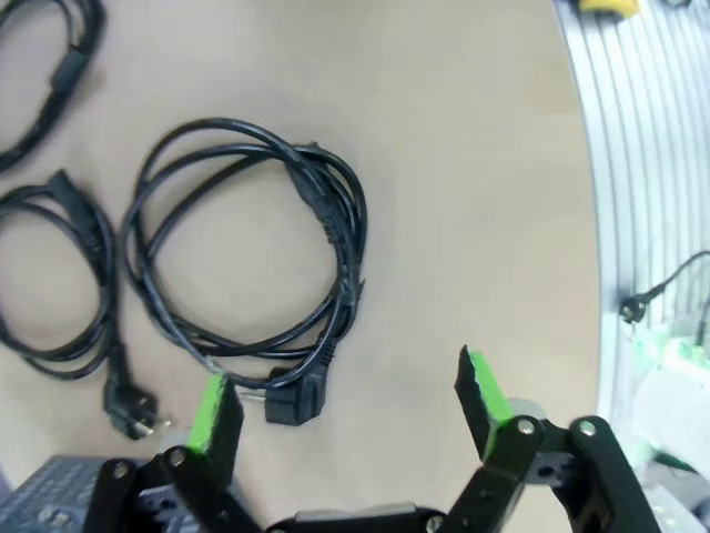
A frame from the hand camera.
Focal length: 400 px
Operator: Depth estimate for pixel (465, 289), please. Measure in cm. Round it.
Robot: It's roughly 26 cm from the lens.
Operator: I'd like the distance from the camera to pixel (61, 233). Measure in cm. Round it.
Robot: About 24 cm.
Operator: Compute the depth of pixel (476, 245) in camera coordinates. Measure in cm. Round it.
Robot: The camera is 26 cm from pixel (476, 245).
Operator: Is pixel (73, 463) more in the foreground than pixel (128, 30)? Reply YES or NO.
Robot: NO
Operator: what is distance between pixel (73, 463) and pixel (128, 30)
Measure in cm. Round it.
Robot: Straight line: 35 cm.
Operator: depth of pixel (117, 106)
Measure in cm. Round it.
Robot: It's about 22 cm away.
